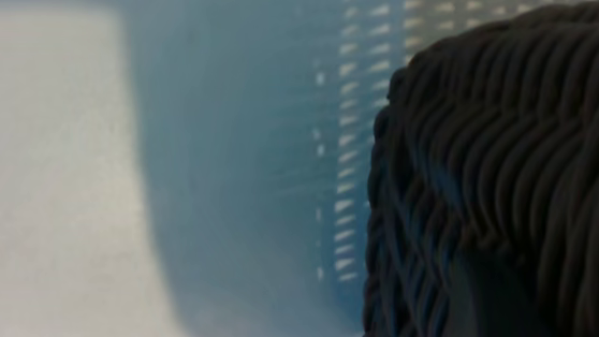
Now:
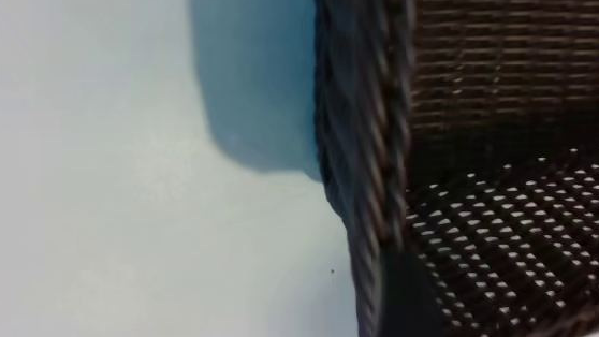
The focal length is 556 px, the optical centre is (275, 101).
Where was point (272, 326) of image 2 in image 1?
out of view
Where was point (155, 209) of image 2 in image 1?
out of view
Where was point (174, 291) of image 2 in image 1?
out of view
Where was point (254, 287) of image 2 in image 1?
out of view
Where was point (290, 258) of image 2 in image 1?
out of view
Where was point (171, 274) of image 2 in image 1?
out of view
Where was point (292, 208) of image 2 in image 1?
out of view
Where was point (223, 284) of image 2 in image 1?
out of view
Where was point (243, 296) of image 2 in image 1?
out of view
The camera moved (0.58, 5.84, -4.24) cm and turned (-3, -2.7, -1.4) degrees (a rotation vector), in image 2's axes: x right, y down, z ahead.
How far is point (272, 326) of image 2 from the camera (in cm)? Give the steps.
Same point in image 1: out of view, so can't triangulate
Depth: about 28.2 cm
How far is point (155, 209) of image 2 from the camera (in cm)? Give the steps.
Same point in image 1: out of view, so can't triangulate
Depth: about 23.1 cm
